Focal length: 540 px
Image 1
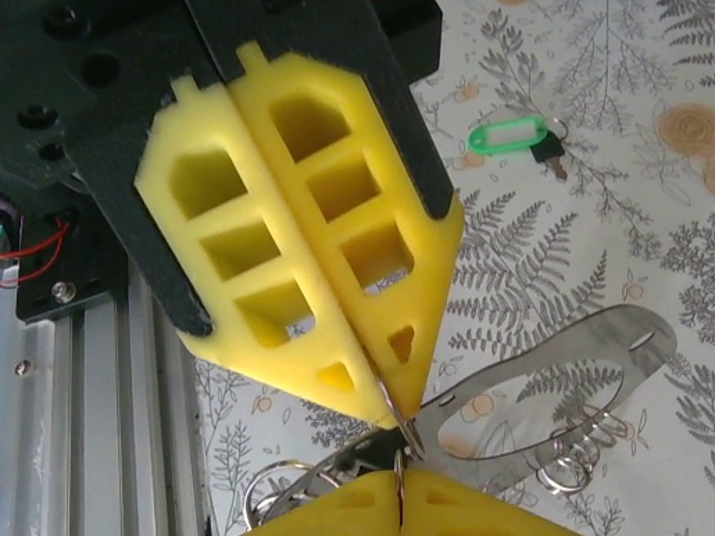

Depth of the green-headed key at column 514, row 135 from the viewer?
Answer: That's 13.1 inches.
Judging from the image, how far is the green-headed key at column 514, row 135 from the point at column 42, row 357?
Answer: Around 12.5 inches.
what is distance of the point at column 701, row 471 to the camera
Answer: 8.8 inches from the camera.
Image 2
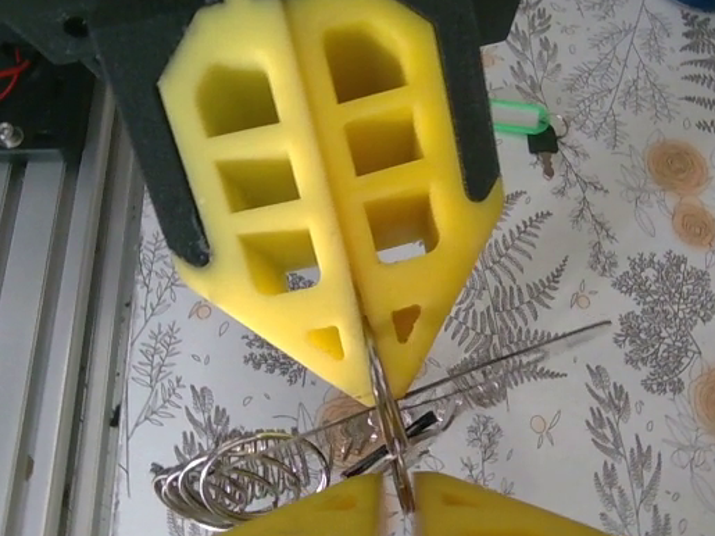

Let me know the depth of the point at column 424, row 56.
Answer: The camera is 3.1 inches from the point at column 424, row 56.
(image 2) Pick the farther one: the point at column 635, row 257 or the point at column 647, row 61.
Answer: The point at column 647, row 61 is further.
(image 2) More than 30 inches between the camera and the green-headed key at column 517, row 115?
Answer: No
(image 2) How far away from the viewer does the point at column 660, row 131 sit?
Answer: Maybe 13.3 inches.
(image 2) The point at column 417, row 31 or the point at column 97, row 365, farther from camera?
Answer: That would be the point at column 97, row 365.
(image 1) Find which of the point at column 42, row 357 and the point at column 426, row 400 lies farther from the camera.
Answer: Probably the point at column 42, row 357.
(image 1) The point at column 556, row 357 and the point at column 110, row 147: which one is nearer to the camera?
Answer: The point at column 110, row 147 is nearer.
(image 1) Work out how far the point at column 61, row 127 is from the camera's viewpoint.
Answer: That's 4.0 inches.
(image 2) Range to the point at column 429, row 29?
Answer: 3.1 inches from the camera.
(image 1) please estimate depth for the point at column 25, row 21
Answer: Estimated at 3.3 inches.
